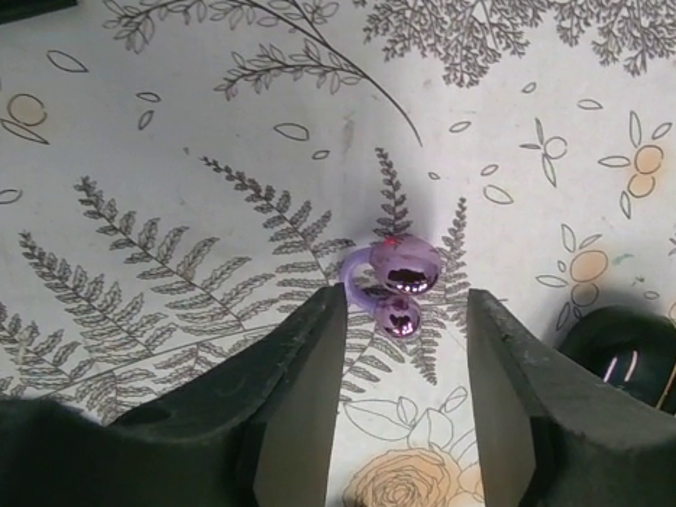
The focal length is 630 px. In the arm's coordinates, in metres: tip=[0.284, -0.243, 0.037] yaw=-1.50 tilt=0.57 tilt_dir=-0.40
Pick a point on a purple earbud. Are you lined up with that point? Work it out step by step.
Purple earbud: pixel (403, 260)
Spot straight below the gripper: (388, 275)
Offset right in the image ~ 0.004 m
Offset up in the image ~ 0.004 m
Image right, in the arm's axes = (cos(yaw), sin(yaw)) = (cos(-1.50), sin(-1.50)) = (0.071, -0.997)
Image up, in the arm's axes = (-sin(yaw), cos(yaw)) = (0.997, 0.071)
Move = offset right * image right + offset up * image up = 0.004 * (0.071, -0.997) + 0.004 * (0.997, 0.071) = (0.004, -0.004) m
Target = tip + move = (0.284, -0.243) + (0.004, -0.004) = (0.288, -0.247) m
Length of the move = sqrt(0.004**2 + (-0.004)**2) = 0.006 m
Lined up (within 0.02 m)? 0.006 < 0.02, so yes
